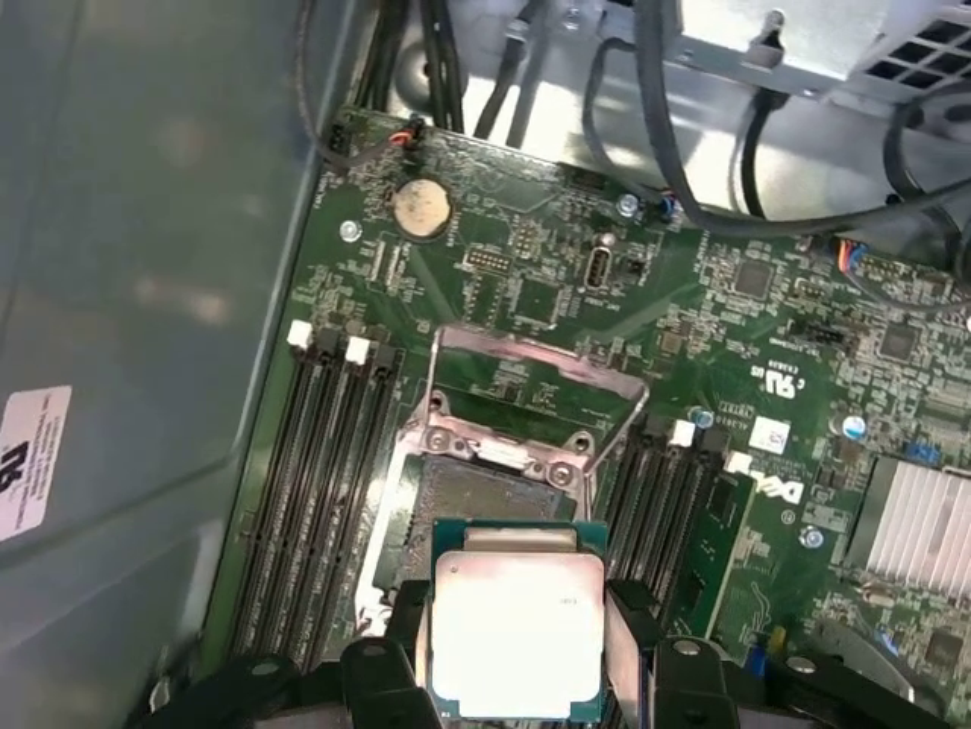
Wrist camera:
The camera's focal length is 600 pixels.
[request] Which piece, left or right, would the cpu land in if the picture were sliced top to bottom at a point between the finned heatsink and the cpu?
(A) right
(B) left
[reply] (B) left
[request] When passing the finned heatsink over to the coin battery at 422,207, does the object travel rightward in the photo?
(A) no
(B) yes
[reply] (A) no
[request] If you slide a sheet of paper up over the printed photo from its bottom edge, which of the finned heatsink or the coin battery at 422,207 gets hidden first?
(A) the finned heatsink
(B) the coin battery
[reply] (A) the finned heatsink
